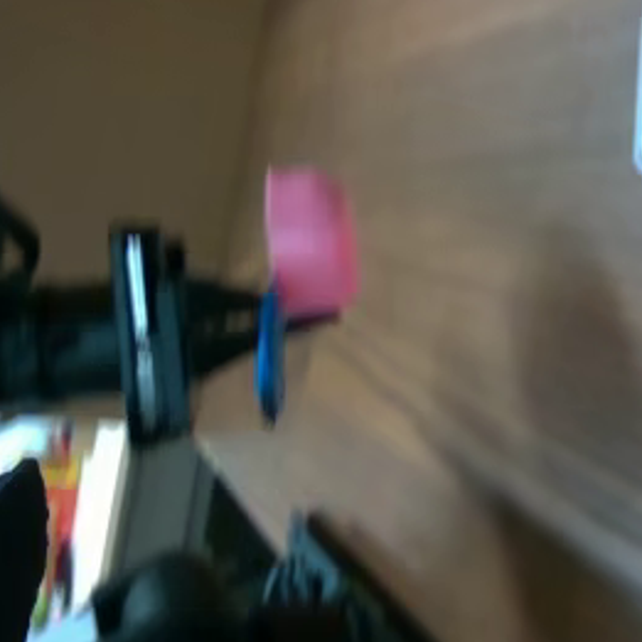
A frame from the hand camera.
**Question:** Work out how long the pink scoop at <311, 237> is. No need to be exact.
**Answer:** Estimated 7 centimetres.

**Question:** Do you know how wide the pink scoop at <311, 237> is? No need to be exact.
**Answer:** Probably around 4 centimetres.

